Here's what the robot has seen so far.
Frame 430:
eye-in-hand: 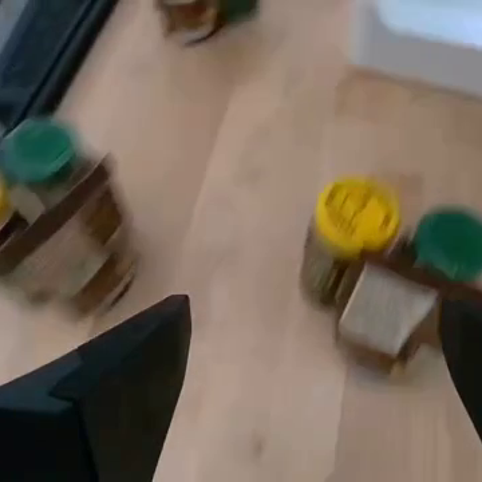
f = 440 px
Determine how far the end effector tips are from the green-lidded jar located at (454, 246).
15.3 cm.

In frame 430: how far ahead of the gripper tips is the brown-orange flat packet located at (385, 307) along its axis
10.6 cm.

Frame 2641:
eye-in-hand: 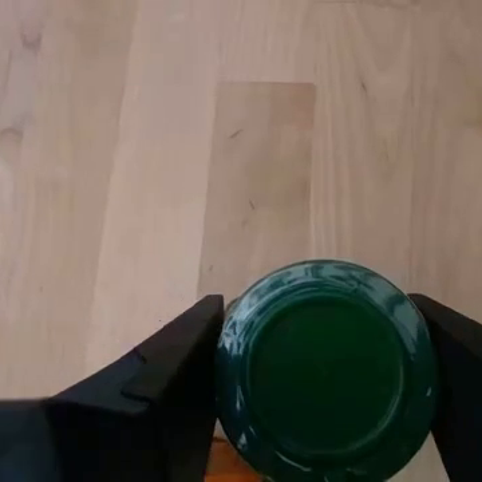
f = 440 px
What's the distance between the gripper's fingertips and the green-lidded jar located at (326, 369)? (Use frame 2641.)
2.9 cm.

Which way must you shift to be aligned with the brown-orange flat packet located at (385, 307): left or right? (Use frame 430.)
Right.

